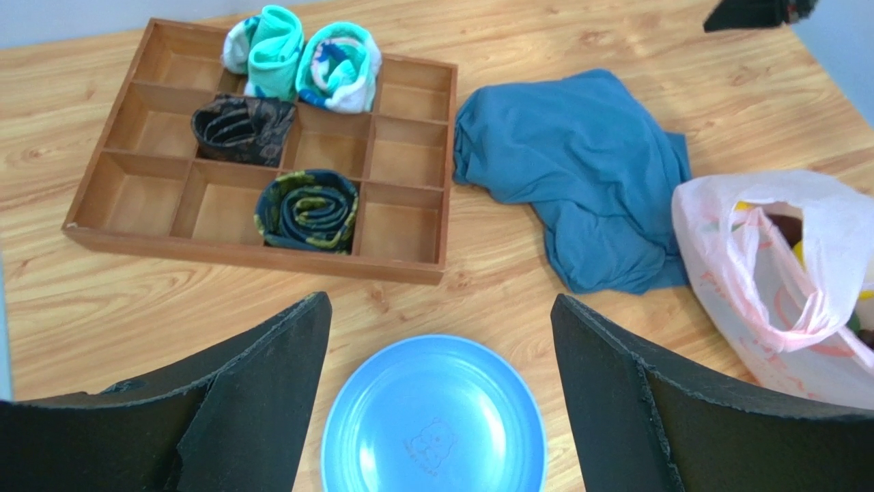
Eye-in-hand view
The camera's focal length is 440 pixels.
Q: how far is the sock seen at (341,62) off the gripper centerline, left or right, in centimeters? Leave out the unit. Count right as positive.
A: -11.1
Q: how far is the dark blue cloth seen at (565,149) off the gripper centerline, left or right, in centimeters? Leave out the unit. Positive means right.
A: +14.0
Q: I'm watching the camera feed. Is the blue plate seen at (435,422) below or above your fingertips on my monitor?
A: below
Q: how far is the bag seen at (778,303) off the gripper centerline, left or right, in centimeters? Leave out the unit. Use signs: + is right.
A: +25.5
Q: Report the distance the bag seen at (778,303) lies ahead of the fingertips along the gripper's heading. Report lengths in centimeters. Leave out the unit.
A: 10.4
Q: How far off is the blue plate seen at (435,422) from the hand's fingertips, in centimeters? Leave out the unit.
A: 30.3
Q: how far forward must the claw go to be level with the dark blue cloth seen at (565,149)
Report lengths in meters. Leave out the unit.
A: 0.340
